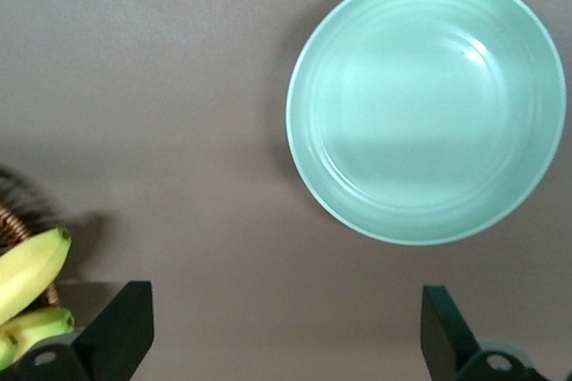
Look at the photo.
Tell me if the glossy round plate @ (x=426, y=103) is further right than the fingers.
Yes

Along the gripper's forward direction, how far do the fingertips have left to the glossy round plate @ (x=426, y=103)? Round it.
About 0.19 m

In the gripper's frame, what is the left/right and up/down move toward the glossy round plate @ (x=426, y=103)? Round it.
Right: 0.09 m, up: 0.07 m

